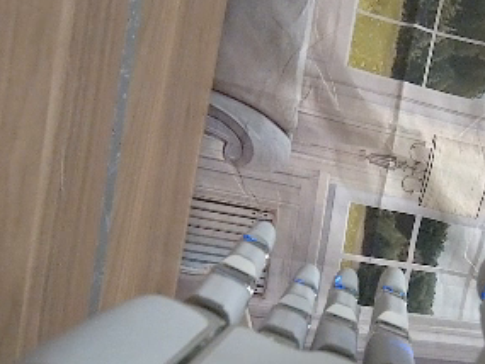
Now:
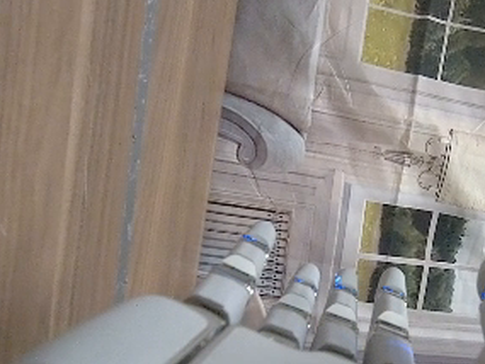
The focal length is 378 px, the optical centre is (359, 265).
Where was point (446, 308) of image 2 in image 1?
[427, 311]
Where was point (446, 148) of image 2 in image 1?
[429, 154]
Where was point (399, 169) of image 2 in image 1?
[383, 172]
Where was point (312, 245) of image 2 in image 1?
[295, 244]
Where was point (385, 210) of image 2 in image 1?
[368, 211]
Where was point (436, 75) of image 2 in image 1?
[421, 82]
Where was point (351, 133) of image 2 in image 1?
[336, 135]
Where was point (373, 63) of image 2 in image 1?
[360, 68]
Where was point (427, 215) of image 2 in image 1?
[410, 218]
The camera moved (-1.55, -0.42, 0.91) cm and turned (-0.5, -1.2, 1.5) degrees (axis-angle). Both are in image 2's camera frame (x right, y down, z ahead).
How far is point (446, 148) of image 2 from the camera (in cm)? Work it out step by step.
In image 1: (429, 154)
Lens distortion: small, but non-square pixels can throw off triangulation
Depth ≈ 61.7 cm
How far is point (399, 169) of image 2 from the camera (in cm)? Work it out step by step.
In image 1: (383, 172)
Lens distortion: small, but non-square pixels can throw off triangulation
Depth ≈ 62.5 cm
